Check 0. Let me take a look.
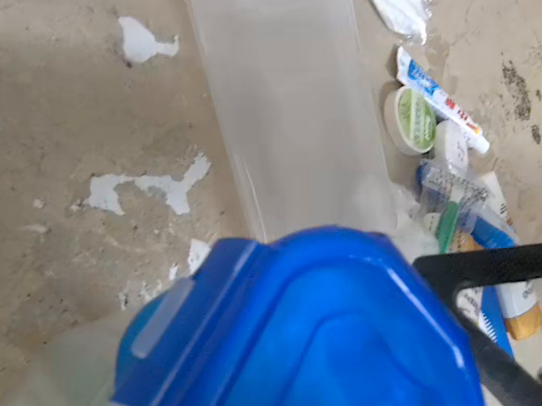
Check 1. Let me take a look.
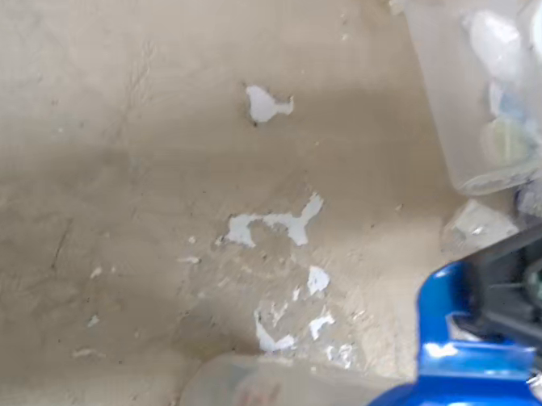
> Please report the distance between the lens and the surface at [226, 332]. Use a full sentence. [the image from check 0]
The distance from the camera to the surface at [226, 332] is 93 mm.
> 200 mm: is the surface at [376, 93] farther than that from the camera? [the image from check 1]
yes
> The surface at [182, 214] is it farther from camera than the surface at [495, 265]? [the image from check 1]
yes
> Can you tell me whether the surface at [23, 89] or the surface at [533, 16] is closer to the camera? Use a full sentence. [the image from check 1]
Of the surface at [23, 89] and the surface at [533, 16], nearest the camera position is the surface at [533, 16].
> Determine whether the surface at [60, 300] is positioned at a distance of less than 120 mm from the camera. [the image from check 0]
no
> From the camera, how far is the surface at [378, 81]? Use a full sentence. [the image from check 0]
From the look of it, the surface at [378, 81] is 381 mm from the camera.
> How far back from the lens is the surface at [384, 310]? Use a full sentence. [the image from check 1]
The distance between the lens and the surface at [384, 310] is 306 mm.
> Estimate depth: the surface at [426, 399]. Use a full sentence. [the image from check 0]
The distance between the lens and the surface at [426, 399] is 108 mm.
